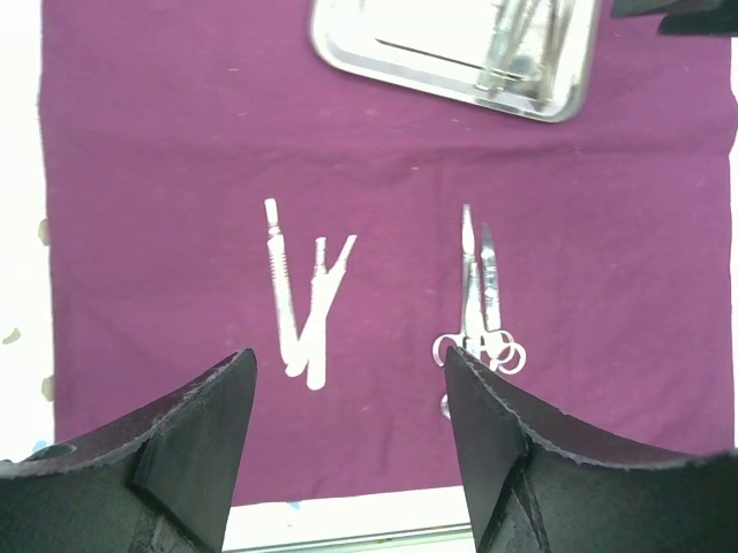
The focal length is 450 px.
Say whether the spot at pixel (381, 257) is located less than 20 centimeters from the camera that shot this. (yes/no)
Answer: No
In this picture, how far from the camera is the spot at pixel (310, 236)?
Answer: Approx. 37.1 centimeters
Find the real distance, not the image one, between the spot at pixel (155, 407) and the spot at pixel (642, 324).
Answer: Approx. 44.5 centimeters
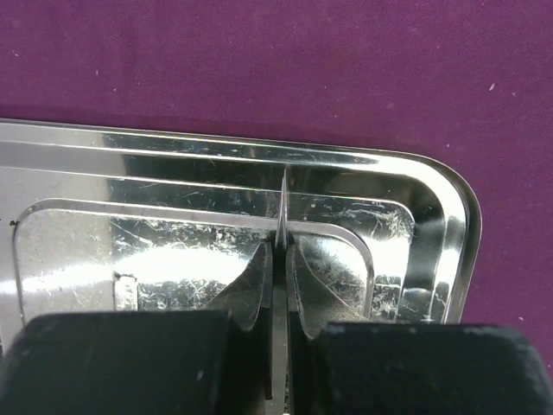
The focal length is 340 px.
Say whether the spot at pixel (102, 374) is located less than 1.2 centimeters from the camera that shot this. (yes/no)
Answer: No
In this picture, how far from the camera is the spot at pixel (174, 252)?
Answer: Approx. 15.3 centimeters
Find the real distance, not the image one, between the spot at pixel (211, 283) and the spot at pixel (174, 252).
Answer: Approx. 2.2 centimeters
